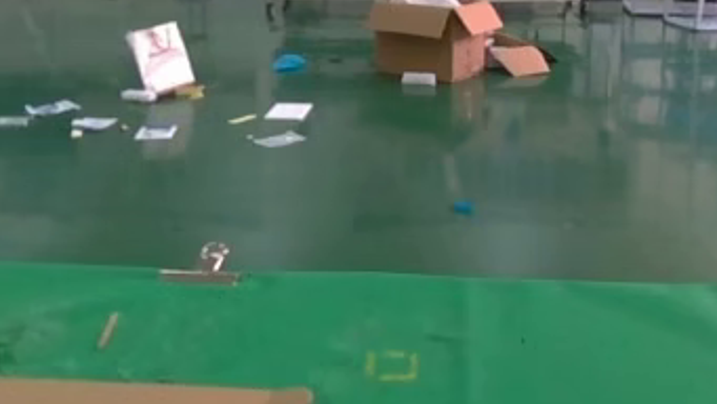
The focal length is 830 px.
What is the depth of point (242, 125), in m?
3.800
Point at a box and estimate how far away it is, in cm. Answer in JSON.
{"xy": [417, 36], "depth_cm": 437.7}
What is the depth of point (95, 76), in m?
4.512
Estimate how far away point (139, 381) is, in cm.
60.6
